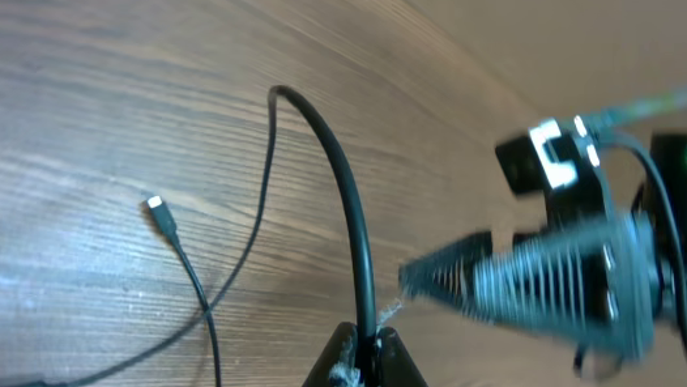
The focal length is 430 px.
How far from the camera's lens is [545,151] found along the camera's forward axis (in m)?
0.249

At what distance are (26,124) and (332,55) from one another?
1.032 feet

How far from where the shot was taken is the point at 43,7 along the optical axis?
0.321 m

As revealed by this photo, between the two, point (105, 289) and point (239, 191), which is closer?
point (105, 289)

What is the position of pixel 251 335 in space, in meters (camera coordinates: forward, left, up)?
(0.374, 0.079, -0.123)

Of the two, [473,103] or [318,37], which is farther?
[473,103]

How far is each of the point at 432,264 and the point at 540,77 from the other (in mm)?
671

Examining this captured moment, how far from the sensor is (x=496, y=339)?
62.7 cm

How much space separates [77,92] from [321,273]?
260mm

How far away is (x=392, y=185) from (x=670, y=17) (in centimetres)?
53.7

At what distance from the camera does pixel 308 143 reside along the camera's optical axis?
0.461 m

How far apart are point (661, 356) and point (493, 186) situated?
49.3 centimetres

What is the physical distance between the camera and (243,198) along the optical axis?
0.397 meters

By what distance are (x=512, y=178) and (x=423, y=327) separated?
0.305m

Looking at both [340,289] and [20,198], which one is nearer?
[20,198]

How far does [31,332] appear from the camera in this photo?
0.279 metres

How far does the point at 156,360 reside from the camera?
12.69 inches

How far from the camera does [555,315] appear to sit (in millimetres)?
185

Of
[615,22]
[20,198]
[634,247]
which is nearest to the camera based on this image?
[634,247]

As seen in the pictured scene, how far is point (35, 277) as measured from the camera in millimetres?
287

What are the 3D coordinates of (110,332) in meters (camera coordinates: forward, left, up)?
(0.307, 0.163, -0.098)

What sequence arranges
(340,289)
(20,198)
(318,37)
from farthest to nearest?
(318,37) → (340,289) → (20,198)

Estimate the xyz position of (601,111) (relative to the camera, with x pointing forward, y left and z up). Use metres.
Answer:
(0.913, -0.581, 0.184)
